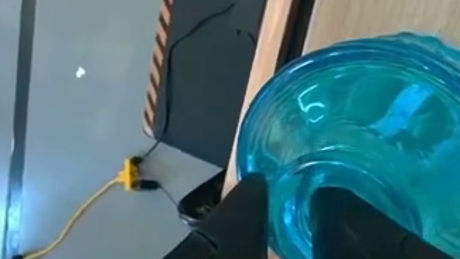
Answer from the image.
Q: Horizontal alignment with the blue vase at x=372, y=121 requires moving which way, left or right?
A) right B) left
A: A
